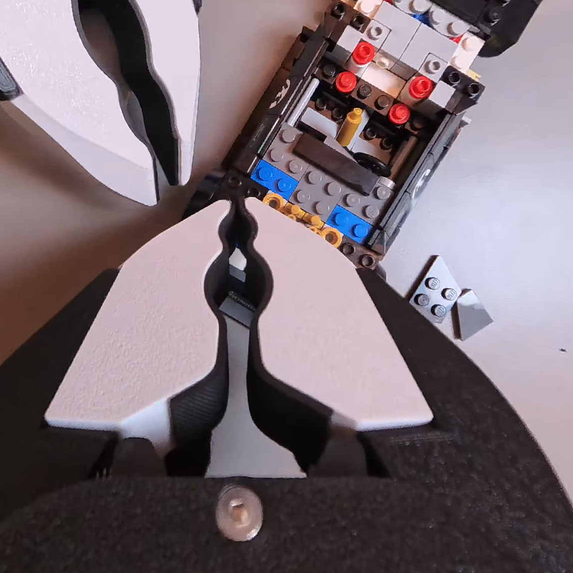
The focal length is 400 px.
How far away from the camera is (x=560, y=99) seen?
176mm

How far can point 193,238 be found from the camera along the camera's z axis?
0.103m

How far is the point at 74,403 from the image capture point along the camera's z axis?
2.59 inches

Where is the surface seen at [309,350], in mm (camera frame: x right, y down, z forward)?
(3, 11, 79)

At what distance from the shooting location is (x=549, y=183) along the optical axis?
0.591 ft

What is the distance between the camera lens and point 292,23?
0.159 m

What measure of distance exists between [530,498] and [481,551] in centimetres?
1.4

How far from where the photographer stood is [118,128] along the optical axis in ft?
0.349

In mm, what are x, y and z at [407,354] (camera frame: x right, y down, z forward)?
(21, 12, 81)

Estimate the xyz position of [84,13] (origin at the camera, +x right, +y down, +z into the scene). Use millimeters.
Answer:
(-85, -115, 146)

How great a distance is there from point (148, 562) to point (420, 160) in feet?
0.461

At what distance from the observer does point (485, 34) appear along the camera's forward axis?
144mm

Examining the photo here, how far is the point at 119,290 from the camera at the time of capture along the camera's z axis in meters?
0.087

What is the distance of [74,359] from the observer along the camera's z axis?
0.237 ft
